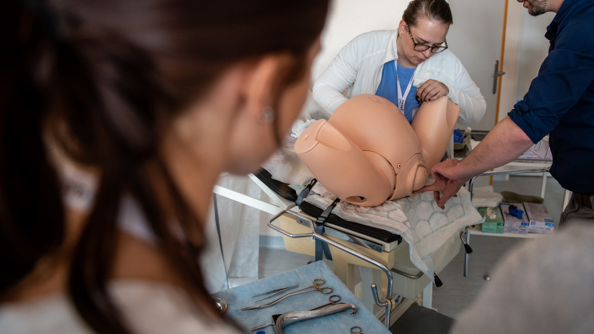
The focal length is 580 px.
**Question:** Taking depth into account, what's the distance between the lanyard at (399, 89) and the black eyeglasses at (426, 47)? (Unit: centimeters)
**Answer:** Approx. 19.3 cm

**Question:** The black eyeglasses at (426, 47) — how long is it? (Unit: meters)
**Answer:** Approx. 0.134 m

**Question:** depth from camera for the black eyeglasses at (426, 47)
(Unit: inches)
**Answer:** Approx. 79.6 in

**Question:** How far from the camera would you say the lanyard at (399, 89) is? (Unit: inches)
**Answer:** Approx. 83.5 in

